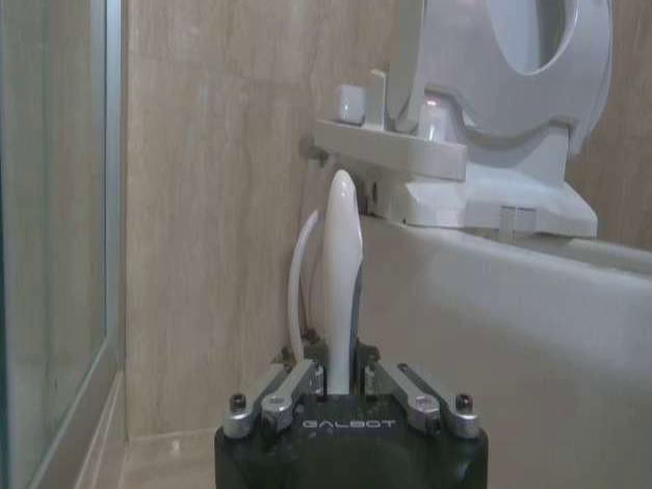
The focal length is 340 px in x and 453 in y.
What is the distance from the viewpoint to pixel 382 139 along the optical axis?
13.70 inches

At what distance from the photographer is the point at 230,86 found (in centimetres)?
71.7

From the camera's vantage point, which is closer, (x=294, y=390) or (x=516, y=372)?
(x=294, y=390)

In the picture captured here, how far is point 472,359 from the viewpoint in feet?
1.098

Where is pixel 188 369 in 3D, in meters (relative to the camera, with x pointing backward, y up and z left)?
(-0.746, -0.209, 0.305)

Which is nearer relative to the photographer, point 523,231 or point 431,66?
point 431,66

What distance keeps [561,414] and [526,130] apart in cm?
39.5

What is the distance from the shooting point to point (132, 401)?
0.710 metres

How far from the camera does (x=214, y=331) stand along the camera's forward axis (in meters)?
0.756

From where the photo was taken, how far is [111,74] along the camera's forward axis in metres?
0.633

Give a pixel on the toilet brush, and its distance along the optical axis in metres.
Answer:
(341, 277), 0.167 metres

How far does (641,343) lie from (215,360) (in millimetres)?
722

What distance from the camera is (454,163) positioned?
30.2 centimetres

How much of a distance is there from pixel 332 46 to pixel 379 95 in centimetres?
28.9

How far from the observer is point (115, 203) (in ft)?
2.142

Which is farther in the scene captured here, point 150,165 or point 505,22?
point 150,165

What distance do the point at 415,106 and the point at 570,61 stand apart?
0.944 ft

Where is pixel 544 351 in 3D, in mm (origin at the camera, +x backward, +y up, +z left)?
(-287, -70, -190)
